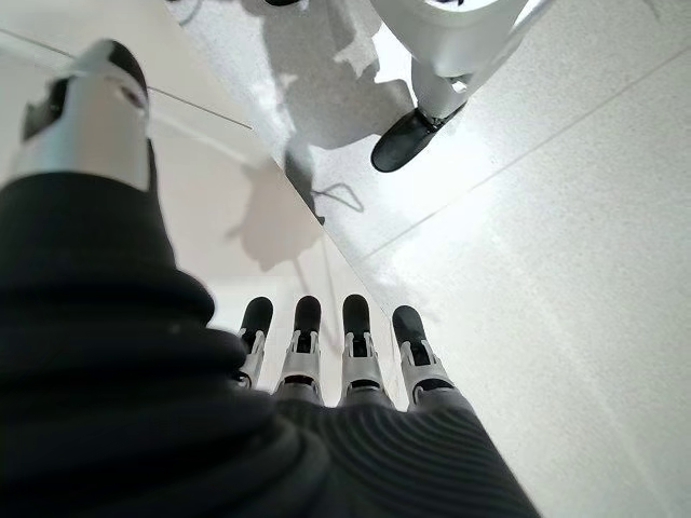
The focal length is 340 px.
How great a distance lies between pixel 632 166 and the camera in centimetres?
56.7

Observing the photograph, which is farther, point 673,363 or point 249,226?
point 673,363

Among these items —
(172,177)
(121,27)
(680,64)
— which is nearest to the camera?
(172,177)

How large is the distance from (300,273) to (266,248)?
5.3 centimetres

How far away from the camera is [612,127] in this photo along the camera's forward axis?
561mm

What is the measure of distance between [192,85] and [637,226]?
2.345 ft

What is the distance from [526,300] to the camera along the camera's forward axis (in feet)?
2.00

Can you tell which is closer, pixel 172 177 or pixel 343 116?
pixel 172 177

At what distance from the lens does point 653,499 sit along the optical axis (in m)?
0.60

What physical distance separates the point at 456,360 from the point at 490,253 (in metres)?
0.21

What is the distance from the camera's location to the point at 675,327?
58.9 centimetres

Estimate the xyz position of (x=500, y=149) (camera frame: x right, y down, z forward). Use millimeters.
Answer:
(303, -156, 584)

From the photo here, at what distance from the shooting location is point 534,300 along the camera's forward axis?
1.992 ft

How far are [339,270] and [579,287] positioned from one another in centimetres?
43.5

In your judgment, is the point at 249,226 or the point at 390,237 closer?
the point at 249,226

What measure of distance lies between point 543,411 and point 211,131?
70.8 cm

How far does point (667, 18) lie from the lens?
1.737 ft

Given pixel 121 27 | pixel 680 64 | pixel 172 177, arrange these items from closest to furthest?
1. pixel 172 177
2. pixel 121 27
3. pixel 680 64

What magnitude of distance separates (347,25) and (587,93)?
40.5cm

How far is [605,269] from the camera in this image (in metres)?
0.59

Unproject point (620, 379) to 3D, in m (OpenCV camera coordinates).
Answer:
(0.515, 0.238, 0.603)

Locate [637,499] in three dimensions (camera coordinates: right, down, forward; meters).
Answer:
(0.553, 0.451, 0.606)

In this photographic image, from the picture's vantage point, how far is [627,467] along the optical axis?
60.6 cm
